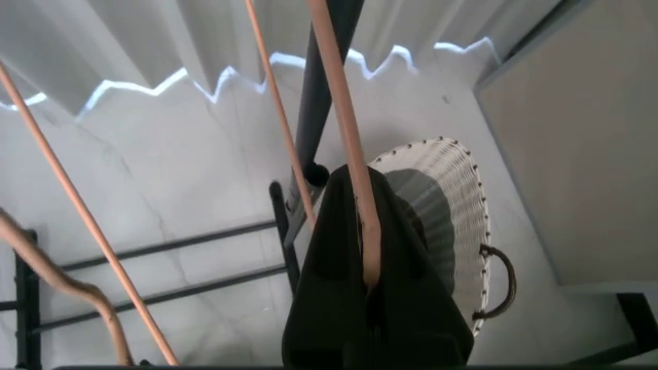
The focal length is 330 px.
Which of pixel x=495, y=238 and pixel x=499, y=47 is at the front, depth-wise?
Pixel x=495, y=238
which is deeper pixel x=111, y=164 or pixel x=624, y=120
Pixel x=111, y=164
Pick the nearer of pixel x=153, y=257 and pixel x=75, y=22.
Pixel x=75, y=22
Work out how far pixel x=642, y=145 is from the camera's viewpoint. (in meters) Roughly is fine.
0.86 meters
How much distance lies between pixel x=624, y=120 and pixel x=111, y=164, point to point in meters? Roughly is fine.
1.49 meters
